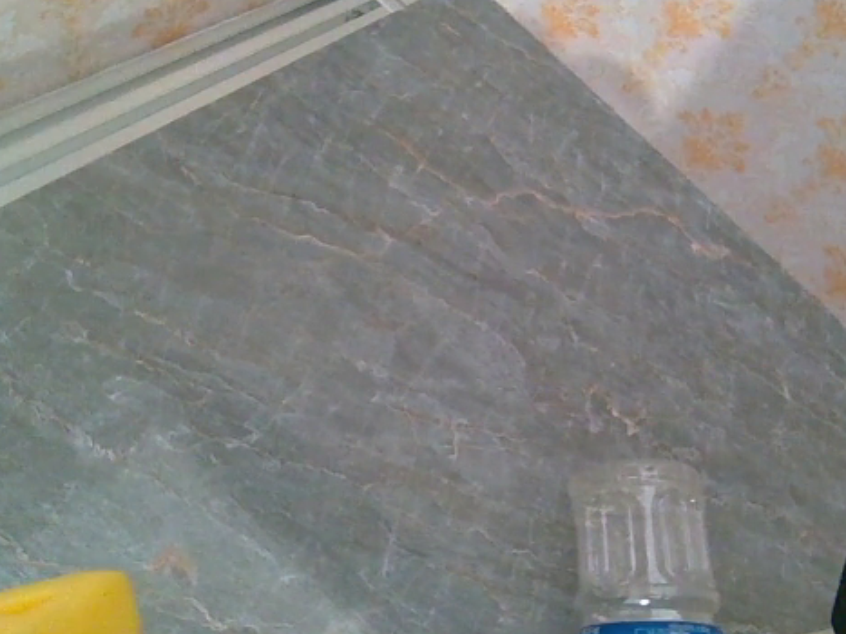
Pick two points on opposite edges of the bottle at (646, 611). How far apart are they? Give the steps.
Actual size ~ 5.9 cm
Edges: (580, 615), (717, 607)
Size in pixels = sqrt((717 - 580)**2 + (615 - 607)**2) = 137 px
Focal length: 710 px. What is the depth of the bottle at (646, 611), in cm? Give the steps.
Depth = focal length * actual size / size in pixels = 710 * 5.9 / 137 = 30.6 cm
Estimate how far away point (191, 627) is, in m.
0.275
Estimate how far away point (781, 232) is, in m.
0.523
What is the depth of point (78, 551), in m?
0.271
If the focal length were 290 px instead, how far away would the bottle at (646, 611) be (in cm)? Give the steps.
Depth = focal length * actual size / size in pixels = 290 * 5.9 / 137 = 12.5 cm
